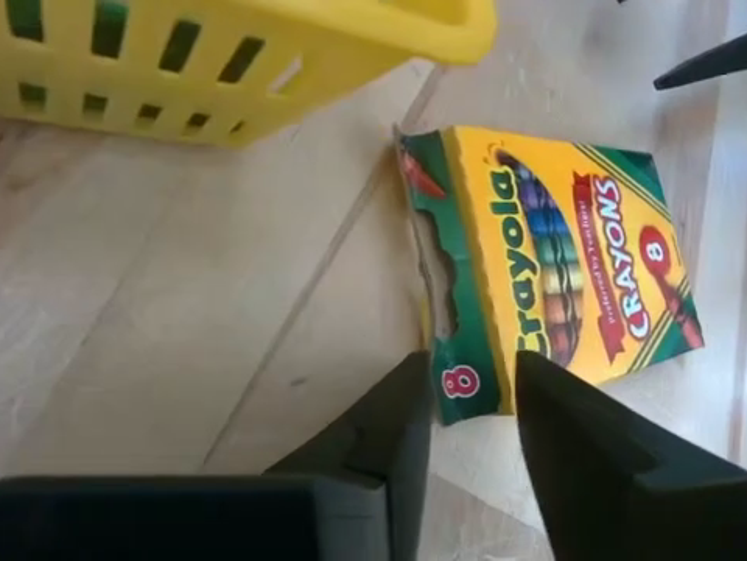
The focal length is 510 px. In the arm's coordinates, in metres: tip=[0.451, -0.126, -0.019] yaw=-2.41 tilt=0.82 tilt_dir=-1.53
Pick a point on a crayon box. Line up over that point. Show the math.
Crayon box: pixel (562, 256)
Spot straight below the gripper: (447, 376)
Gap right in the image ≈ 0.036 m
Gap up in the image ≈ 0.034 m
Image right, in the arm's axes = (cos(yaw), sin(yaw)) = (cos(-2.41), sin(-2.41)) = (-0.744, -0.668)
Image up, in the arm's axes = (-sin(yaw), cos(yaw)) = (0.668, -0.744)
Move = gap right · image right + gap up · image up = 0.036 · (-0.744, -0.668) + 0.034 · (0.668, -0.744) = (-0.004, -0.049) m
New position = tip + move = (0.451, -0.126) + (-0.004, -0.049) = (0.447, -0.175) m
Distance to move = √((-0.004)² + (-0.049)²) = 0.049 m
Lined up before moving (within 0.02 m)? 0.049 ≥ 0.02, so no
